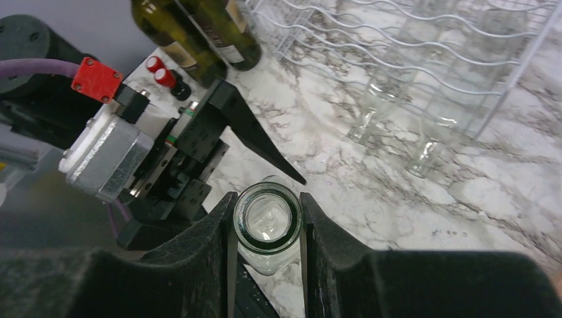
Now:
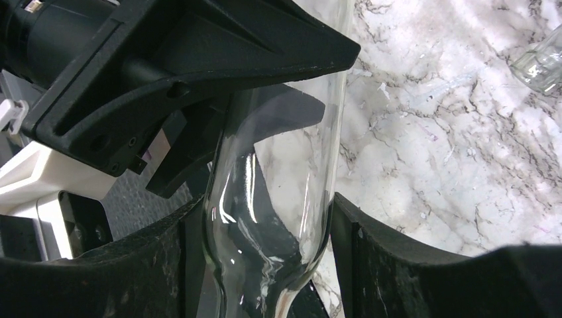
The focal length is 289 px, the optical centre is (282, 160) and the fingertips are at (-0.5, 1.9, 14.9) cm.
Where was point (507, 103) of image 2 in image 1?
[358, 156]
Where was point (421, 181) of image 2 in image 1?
[331, 210]
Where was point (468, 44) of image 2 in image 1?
[331, 133]
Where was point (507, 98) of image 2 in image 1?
[357, 154]
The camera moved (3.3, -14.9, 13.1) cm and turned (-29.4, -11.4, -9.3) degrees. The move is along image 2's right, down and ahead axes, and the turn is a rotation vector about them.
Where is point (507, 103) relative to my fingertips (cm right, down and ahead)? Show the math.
Same point in image 1: (358, 156)
Lens distortion: small
With the camera's turn undone = (358, 156) rotated by (29.4, 11.4, 9.3) degrees = (456, 7)
Disparity in y = 7 - 103 = -96 px
Pixels from centre = 7 - 160 = -153 px
Depth = (focal length * move down - pixels from centre * move ahead) / disparity = (289 * (-14.9) - (-153) * 13.1) / (-96) = (-4306.1 - (-2004.3)) / (-96) = -2301.8 / (-96) = 24.0 cm
Right of the camera ≈ 19.0 cm
Down from the camera ≈ -4.9 cm
From the fingertips = (right, down, depth) - fingertips = (19.0, -4.9, 24.0) - (-0.5, 1.9, 14.9) = (19.5, -6.8, 9.1) cm
Between the fingers? no
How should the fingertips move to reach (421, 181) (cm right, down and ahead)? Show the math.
Same point in image 1: (331, 210)
Lens distortion: small
With the camera's turn undone = (331, 210) rotated by (29.4, 11.4, 9.3) degrees = (400, 69)
Disparity in y = 69 - 181 = -112 px
Pixels from centre = 69 - 160 = -91 px
Depth = (focal length * move down - pixels from centre * move ahead) / disparity = (289 * (-14.9) - (-91) * 13.1) / (-112) = (-4306.1 - (-1192.1)) / (-112) = -3114 / (-112) = 27.8 cm
Right of the camera ≈ 13.6 cm
Down from the camera ≈ 2.0 cm
From the fingertips = (right, down, depth) - fingertips = (13.6, 2.0, 27.8) - (-0.5, 1.9, 14.9) = (14.1, 0.1, 12.9) cm
Between the fingers? no
